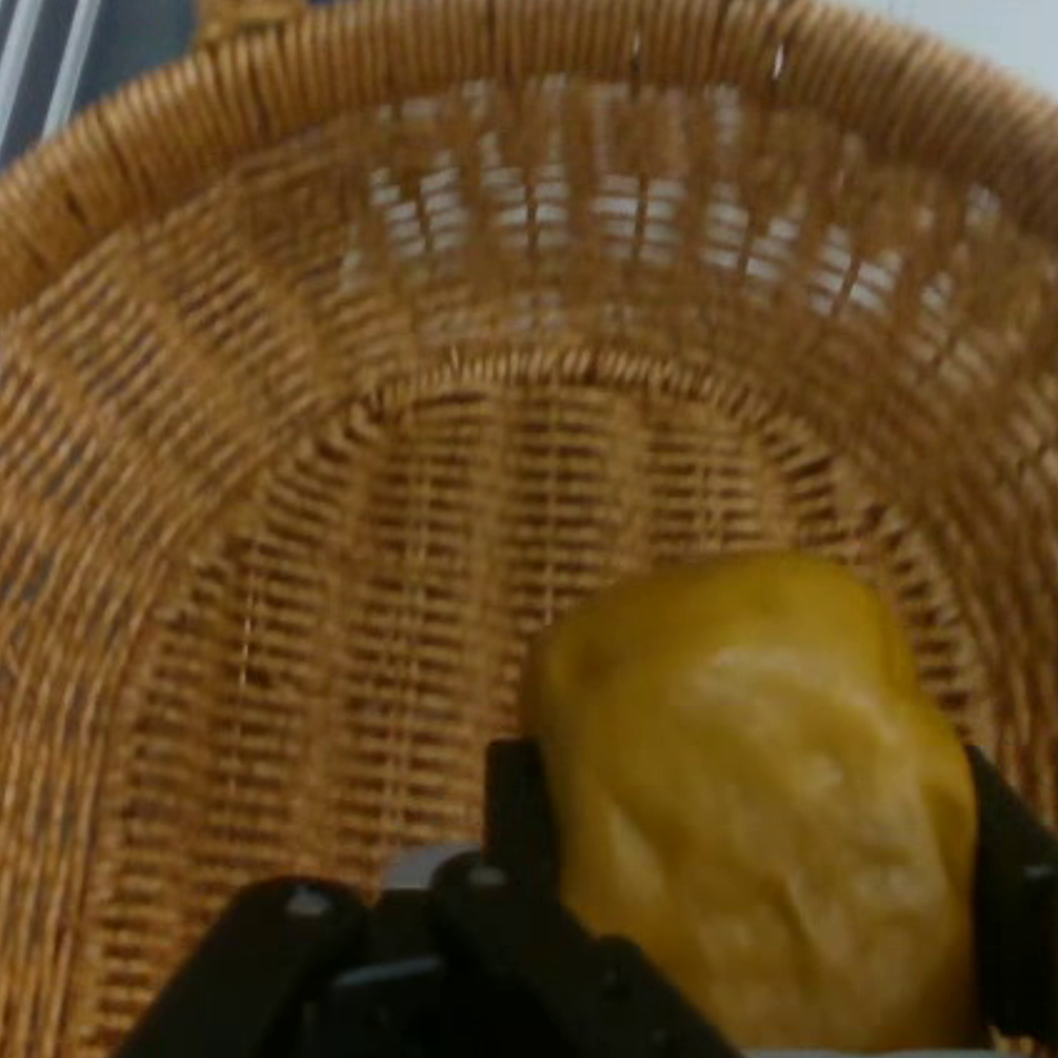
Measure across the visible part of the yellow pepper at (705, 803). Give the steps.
Physical size ≈ 4.2 cm
Endpoints: (557, 805), (977, 801)
Size in the image = √((977 - 557)² + (805 - 801)²) = 420 px
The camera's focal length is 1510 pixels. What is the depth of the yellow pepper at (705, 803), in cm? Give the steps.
Depth = focal length · physical size / size in the image = 1510 · 4.2 / 420 = 15.1 cm
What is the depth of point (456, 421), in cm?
31.7
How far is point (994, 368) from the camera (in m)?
0.270
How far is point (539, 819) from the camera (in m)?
0.156
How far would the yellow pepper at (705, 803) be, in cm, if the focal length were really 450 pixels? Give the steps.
Depth = focal length · physical size / size in the image = 450 · 4.2 / 420 = 4.5 cm
